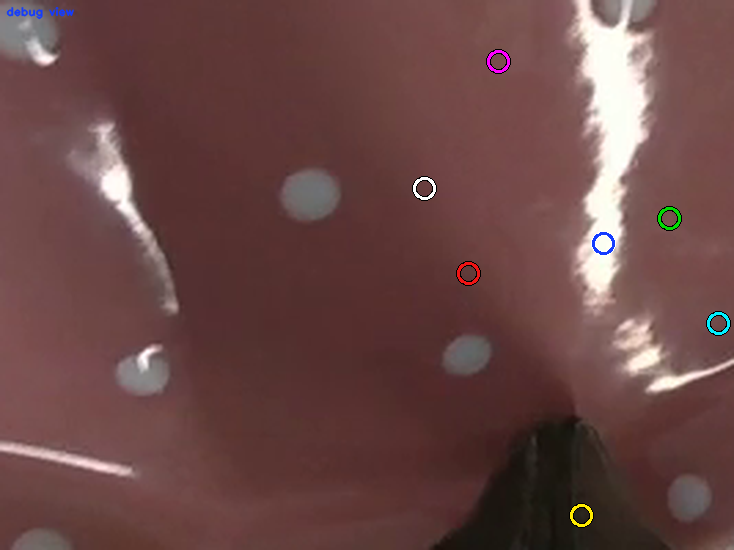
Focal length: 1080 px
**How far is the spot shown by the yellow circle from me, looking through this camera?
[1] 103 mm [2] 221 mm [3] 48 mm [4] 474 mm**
[1]

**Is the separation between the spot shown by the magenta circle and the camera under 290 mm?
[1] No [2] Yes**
[2]

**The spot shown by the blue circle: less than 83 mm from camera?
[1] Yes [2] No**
[2]

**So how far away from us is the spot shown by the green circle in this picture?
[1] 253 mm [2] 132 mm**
[2]

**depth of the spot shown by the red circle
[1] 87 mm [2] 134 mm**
[2]

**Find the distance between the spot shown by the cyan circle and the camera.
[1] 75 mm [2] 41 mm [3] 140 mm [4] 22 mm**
[3]

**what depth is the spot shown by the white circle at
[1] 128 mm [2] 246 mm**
[1]

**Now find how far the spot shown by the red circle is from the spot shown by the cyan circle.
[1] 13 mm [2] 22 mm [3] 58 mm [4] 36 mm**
[4]

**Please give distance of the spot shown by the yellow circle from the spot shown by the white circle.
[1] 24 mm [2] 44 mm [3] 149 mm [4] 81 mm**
[2]

